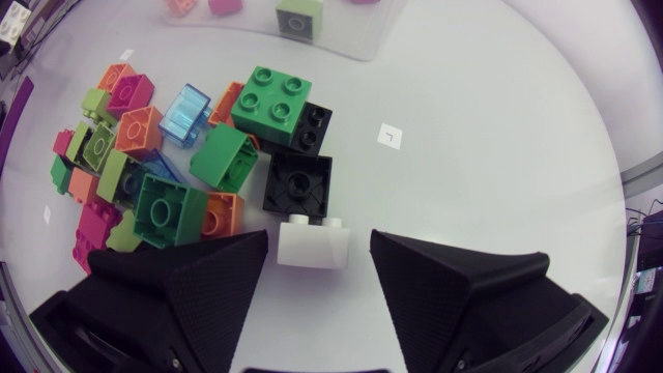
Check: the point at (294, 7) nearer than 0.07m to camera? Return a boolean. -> false
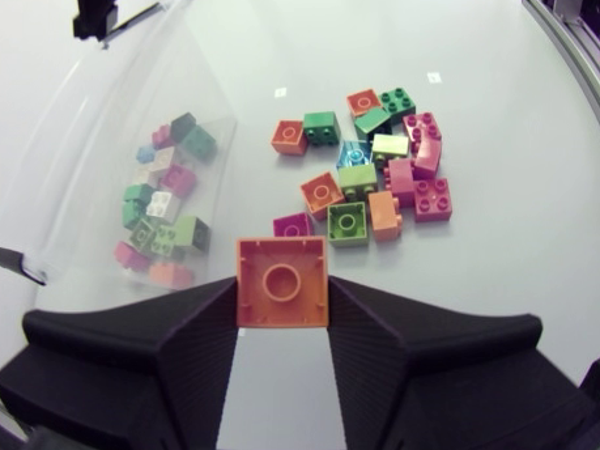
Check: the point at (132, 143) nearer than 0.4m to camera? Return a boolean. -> true
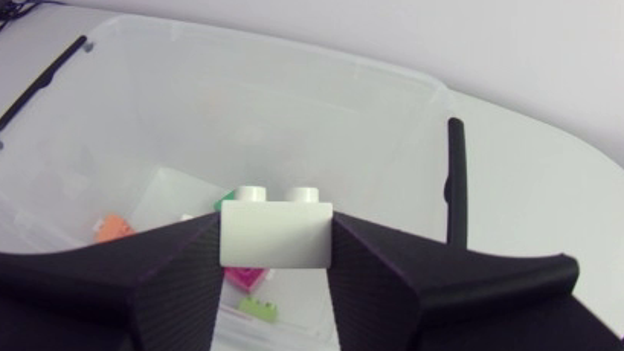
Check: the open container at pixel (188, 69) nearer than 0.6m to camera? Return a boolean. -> true
